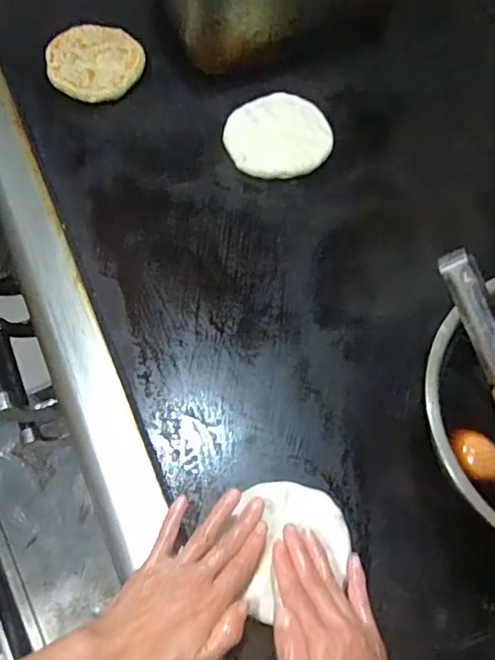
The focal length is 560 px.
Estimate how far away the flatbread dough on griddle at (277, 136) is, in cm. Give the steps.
Edge pixels: (222, 136), (333, 136)
True size ≈ 13.1 cm
Apparent size = 333 - 222 = 111 px
Depth = focal length · true size / apparent size = 560 · 13.1 / 111 = 66.1 cm
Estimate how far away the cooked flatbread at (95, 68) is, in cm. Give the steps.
Edge pixels: (45, 64), (146, 64)
True size ≈ 12.6 cm
Apparent size = 146 - 45 = 101 px
Depth = focal length · true size / apparent size = 560 · 12.6 / 101 = 69.9 cm
